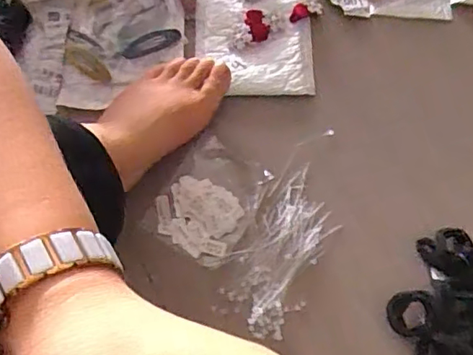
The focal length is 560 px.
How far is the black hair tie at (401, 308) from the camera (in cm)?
47.8
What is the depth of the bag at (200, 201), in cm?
52.6
